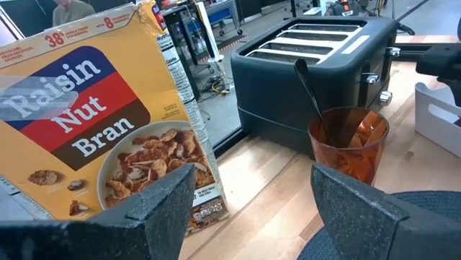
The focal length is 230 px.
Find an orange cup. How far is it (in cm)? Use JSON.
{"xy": [348, 141], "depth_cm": 33.5}
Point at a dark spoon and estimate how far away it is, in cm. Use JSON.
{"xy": [307, 86], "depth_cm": 31.0}
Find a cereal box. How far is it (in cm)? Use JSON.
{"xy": [94, 123], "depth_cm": 25.7}
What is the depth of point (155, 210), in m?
0.064
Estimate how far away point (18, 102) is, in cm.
21.7
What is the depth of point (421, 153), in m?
0.357
